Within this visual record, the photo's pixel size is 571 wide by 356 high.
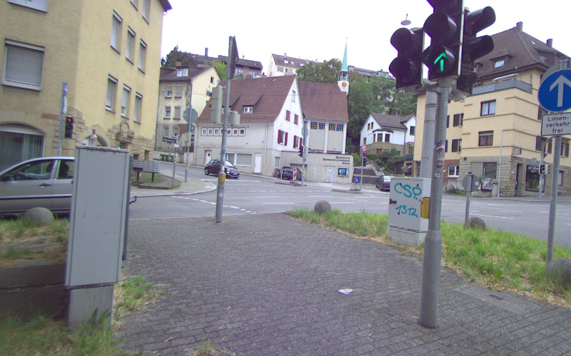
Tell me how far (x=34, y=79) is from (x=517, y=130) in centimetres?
3761

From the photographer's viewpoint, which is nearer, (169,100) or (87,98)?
(87,98)

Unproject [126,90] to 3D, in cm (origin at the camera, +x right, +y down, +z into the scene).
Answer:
(-957, -508, 2030)

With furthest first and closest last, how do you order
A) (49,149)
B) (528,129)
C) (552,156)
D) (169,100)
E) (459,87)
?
(169,100), (552,156), (528,129), (49,149), (459,87)

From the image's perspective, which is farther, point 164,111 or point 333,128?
point 333,128

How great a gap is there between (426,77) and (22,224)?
6.96 metres

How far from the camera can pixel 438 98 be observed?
10.4 ft

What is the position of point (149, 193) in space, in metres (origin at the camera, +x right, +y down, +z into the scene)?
(-3.70, 0.41, 9.16)

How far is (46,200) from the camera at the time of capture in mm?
8194

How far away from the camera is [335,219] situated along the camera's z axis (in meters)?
8.34

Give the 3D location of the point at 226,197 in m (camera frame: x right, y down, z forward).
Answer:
(-2.36, 0.74, 13.40)

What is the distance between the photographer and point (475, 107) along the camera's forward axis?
3431 centimetres

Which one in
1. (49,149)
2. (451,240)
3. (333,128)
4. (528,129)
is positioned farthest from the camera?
(333,128)

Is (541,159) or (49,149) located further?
(541,159)

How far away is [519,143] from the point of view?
32150mm

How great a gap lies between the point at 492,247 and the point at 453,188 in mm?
30553

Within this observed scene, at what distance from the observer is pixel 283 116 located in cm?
4172

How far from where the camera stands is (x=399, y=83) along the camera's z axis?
10.8 ft

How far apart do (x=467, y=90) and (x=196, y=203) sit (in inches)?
373

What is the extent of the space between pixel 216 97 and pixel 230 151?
114 ft

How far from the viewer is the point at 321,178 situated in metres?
39.7

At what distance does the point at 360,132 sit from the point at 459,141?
34720mm

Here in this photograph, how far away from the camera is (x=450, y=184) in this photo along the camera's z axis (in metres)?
33.6
